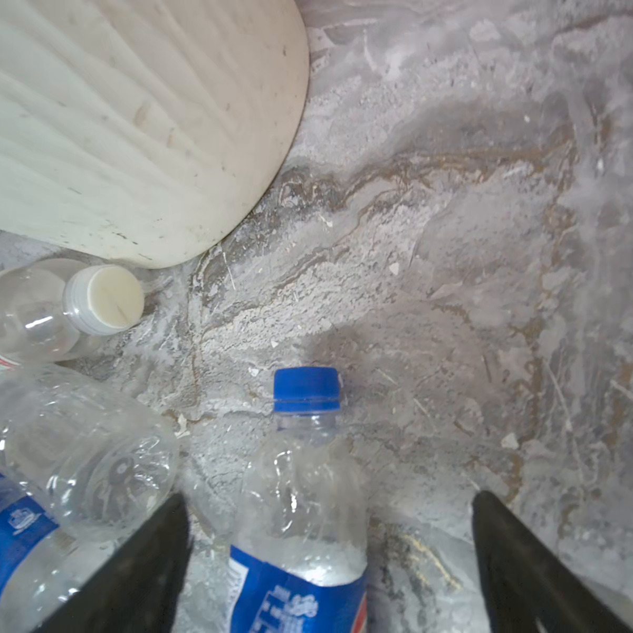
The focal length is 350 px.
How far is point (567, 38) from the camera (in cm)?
16.0
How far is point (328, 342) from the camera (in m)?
0.184
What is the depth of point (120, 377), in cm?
24.9
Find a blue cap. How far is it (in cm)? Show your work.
Position in the image: (306, 387)
Edge pixels: (274, 390), (339, 390)
Size in pixels = 339 − 274 = 65 px
Physical size ≈ 2.9 cm
Depth = focal length × physical size ÷ size in pixels = 350 × 2.9 ÷ 65 = 15.6 cm
